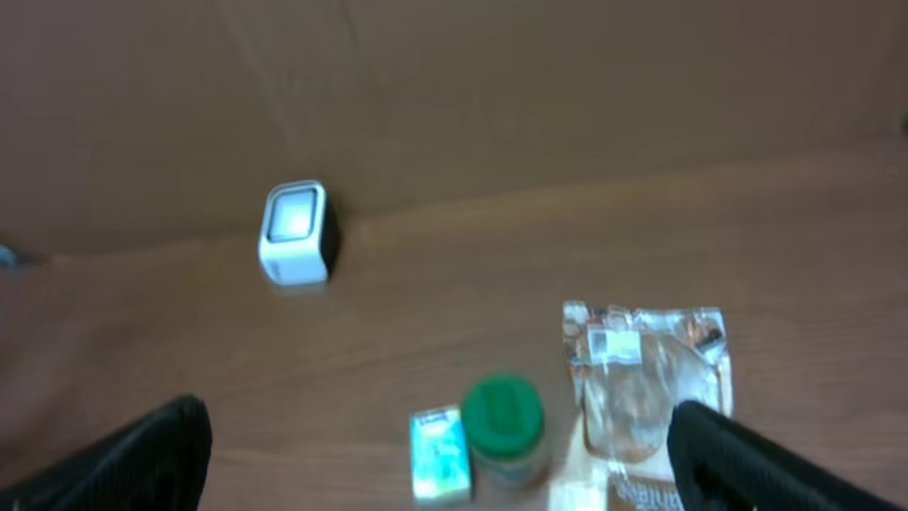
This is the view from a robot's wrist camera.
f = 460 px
Which is safer from a crop that removes the bottom part of the photo, the green-lidded jar or the white barcode scanner?
Options: the green-lidded jar | the white barcode scanner
the white barcode scanner
Poking the green-lidded jar so it drifts away from the white barcode scanner: left or right side, as the camera sees it?
Options: left | right
left
Suppose a camera move to centre the white barcode scanner is too large. Which side of centre will the white barcode scanner end up on, left or right?
Options: right | left
right
